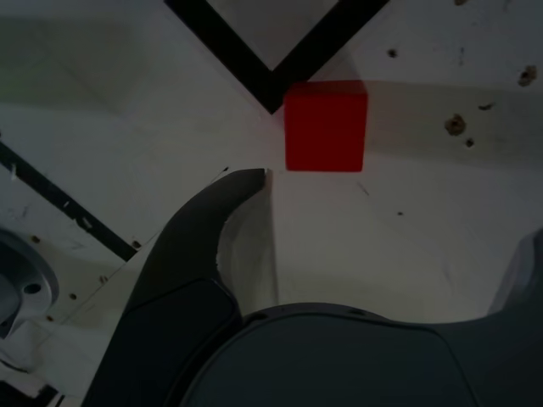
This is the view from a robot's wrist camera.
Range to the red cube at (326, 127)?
Maybe 6.2 in.
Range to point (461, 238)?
Maybe 8.8 in.
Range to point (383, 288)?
Maybe 10.0 in.
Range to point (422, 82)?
Maybe 7.1 in.
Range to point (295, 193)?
Maybe 9.0 in.
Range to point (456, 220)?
Maybe 8.5 in.
